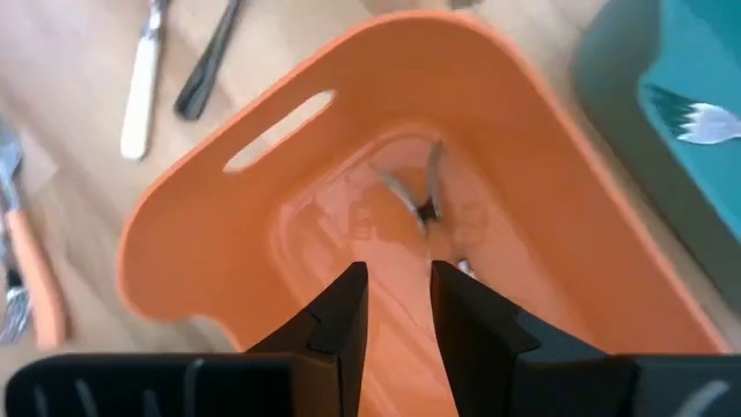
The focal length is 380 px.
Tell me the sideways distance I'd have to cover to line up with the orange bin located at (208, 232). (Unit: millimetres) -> left: 96mm
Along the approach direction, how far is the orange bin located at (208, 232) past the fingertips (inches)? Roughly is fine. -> approx. 3in
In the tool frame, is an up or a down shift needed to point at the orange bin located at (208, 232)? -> down
